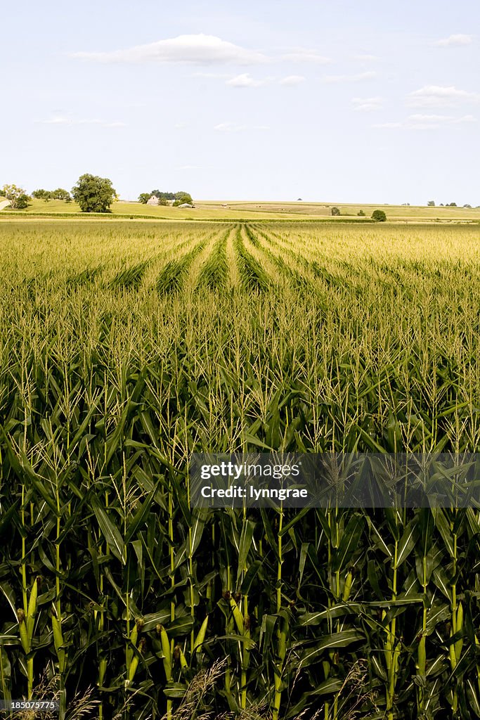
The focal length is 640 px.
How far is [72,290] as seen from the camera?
9602mm

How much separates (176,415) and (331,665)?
1.84m

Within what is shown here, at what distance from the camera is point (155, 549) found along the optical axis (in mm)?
3125

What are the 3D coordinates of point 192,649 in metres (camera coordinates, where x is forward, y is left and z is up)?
(3.08, 0.23, -1.40)

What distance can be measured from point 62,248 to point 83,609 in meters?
18.3

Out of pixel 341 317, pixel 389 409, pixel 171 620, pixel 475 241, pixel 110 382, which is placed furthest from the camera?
pixel 475 241

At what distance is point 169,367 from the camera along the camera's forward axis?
4797 millimetres

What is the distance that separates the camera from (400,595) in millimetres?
3078

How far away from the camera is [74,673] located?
10.7ft

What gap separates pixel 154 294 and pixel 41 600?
6.40 meters

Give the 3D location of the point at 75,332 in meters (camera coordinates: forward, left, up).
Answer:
(7.05, 1.82, 0.31)

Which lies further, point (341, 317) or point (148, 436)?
point (341, 317)

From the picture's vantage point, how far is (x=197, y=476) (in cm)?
310

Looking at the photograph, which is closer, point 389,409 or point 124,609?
point 124,609

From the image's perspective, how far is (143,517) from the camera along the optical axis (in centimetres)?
296

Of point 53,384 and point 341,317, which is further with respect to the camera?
point 341,317

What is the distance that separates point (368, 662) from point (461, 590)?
2.02 feet

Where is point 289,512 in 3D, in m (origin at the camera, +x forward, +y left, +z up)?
(3.23, -0.25, -0.77)

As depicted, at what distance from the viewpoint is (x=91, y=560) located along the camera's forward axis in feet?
10.5

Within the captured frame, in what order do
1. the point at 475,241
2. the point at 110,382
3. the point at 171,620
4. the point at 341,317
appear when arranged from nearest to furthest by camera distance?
the point at 171,620 < the point at 110,382 < the point at 341,317 < the point at 475,241

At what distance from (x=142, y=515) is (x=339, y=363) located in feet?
7.15

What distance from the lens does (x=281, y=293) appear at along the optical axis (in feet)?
32.6

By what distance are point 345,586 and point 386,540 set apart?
0.46m
